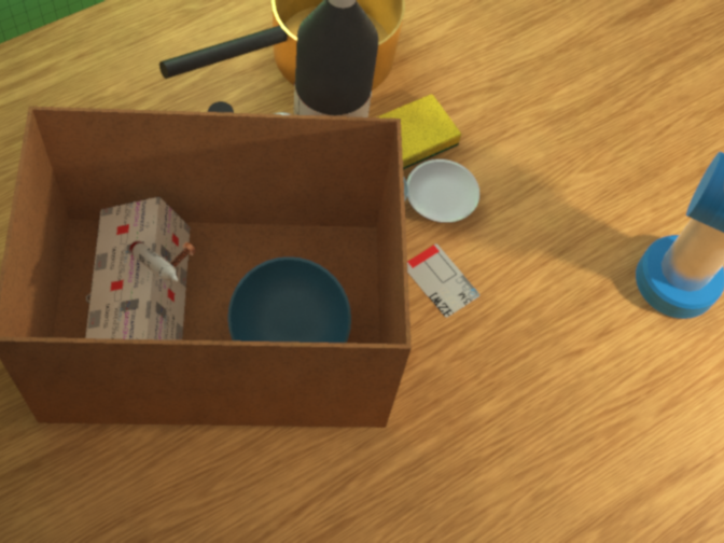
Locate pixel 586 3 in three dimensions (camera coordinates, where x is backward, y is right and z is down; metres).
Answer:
(-1.437, 0.321, -0.383)

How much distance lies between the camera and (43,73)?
1.299m

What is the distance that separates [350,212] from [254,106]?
220 mm

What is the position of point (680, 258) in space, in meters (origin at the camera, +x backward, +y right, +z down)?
(-1.151, 0.364, -0.015)

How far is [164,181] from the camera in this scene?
44.44 inches

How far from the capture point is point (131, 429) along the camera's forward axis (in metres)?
1.086

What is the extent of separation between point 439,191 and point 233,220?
261mm

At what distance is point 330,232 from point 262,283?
139mm

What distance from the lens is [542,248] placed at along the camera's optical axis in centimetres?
123.9

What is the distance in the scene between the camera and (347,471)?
108.5cm

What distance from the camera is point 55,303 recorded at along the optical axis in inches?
44.64

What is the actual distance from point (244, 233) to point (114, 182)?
168mm

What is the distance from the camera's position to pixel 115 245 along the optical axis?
1.101m

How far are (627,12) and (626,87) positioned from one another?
0.138 metres

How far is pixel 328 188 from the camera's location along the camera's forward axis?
1.148 m

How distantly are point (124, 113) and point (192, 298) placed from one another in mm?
246

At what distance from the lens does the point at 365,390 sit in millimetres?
1011

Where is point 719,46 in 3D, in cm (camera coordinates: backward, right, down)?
(-141.9, 50.3, -31.6)
